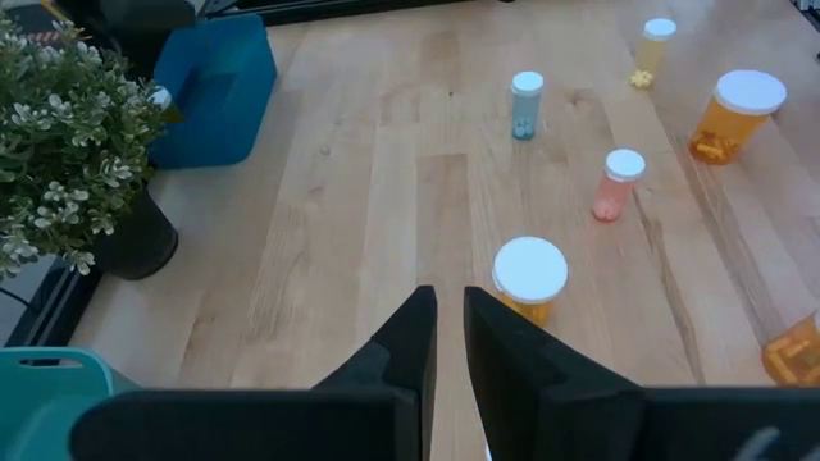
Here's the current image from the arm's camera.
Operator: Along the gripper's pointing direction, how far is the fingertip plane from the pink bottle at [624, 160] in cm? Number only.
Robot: 20.4
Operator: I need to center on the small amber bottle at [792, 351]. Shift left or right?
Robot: right
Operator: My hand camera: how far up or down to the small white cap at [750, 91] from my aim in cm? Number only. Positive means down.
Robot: -5.1
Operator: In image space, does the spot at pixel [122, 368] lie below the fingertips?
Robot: yes
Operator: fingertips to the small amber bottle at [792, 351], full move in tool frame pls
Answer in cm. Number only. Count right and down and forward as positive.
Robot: (+21.7, +9.5, +11.3)
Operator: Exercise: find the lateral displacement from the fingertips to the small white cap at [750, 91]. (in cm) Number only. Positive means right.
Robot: +24.6
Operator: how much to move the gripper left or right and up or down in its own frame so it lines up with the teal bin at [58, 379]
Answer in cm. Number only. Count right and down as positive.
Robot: (-26.4, +14.2)
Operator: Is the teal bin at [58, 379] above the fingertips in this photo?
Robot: no
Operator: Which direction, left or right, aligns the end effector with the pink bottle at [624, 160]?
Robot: right
